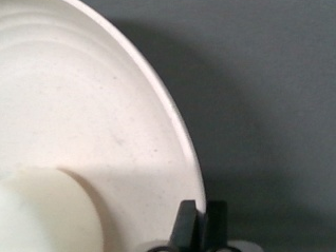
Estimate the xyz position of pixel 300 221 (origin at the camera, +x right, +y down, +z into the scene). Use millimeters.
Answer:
(65, 46, 198)

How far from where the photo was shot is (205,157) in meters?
0.209

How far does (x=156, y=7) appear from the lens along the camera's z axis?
0.205 metres

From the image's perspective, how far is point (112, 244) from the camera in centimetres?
20.3

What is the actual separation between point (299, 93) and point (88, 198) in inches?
4.34

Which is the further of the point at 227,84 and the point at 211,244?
the point at 227,84

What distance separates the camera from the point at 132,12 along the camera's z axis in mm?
210

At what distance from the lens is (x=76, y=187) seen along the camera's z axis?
0.200m

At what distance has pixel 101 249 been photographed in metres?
0.197

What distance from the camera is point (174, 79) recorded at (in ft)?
0.682

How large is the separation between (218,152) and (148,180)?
1.61 inches

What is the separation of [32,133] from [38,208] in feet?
0.147

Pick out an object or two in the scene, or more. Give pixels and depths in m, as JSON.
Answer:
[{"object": "bun", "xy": [33, 228], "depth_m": 0.179}]

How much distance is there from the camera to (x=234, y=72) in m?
0.196

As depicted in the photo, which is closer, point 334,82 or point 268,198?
point 334,82

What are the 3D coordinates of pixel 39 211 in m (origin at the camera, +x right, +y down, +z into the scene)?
(-0.052, 0.035, 0.181)

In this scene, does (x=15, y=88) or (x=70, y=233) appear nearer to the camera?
(x=70, y=233)

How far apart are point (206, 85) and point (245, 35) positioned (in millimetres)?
32
